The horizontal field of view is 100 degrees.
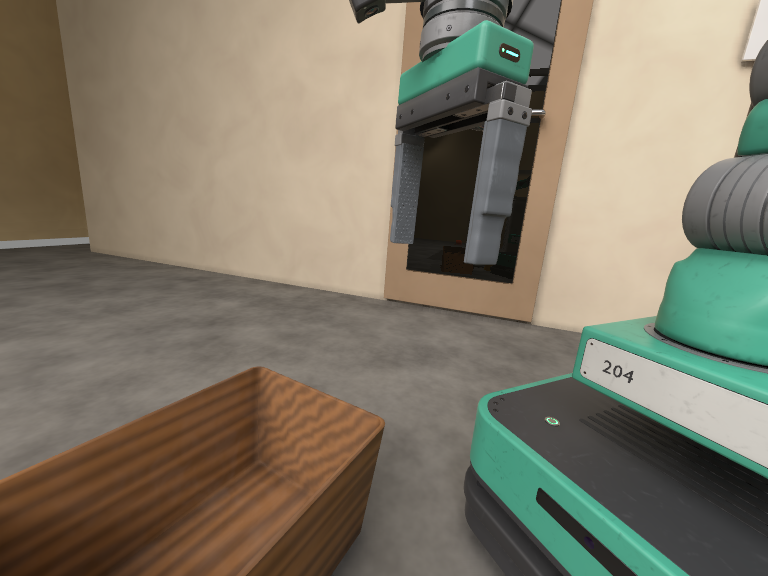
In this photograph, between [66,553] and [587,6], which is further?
[587,6]

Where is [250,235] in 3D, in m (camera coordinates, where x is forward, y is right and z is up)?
(2.287, -0.946, 0.372)

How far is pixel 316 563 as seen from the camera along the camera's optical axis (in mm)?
437

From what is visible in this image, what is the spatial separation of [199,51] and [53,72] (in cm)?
241.1

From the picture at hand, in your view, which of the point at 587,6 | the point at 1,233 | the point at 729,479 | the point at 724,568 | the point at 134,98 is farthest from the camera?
the point at 1,233

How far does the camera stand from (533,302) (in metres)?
1.743

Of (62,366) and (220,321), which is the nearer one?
(62,366)

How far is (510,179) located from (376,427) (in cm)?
45.6

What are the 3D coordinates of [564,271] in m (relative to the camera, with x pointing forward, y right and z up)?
(1.692, 0.946, 0.086)

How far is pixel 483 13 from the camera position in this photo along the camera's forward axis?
22.8cm

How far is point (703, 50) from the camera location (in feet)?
4.452

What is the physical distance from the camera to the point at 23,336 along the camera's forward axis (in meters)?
1.202

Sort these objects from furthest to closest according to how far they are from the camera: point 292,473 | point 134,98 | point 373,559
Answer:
point 134,98
point 292,473
point 373,559

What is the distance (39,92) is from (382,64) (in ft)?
12.028

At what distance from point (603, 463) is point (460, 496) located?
33.3 cm

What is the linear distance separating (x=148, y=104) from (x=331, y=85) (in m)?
1.483

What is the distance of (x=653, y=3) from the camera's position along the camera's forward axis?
137.7 centimetres

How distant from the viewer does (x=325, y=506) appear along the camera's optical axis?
1.353ft

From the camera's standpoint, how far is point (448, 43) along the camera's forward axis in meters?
0.234

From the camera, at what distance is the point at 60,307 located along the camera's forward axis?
59.58 inches

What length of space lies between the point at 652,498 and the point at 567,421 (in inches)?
5.56

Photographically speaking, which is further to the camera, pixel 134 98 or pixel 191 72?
pixel 134 98

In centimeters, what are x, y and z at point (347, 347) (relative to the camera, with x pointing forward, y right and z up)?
(132.3, -14.9, -24.4)
